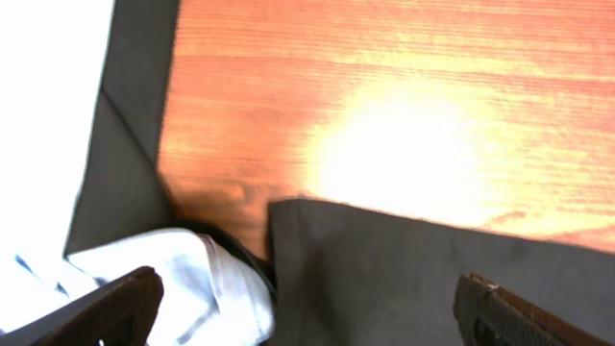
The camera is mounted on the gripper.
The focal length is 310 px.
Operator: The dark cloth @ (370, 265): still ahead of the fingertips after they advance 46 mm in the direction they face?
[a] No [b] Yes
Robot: [b] Yes
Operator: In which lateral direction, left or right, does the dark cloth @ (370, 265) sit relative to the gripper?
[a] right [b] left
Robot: [a] right
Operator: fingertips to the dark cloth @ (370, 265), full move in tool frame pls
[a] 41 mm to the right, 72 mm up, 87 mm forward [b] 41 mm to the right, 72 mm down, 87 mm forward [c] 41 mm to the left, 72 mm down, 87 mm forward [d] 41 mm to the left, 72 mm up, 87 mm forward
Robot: [b] 41 mm to the right, 72 mm down, 87 mm forward
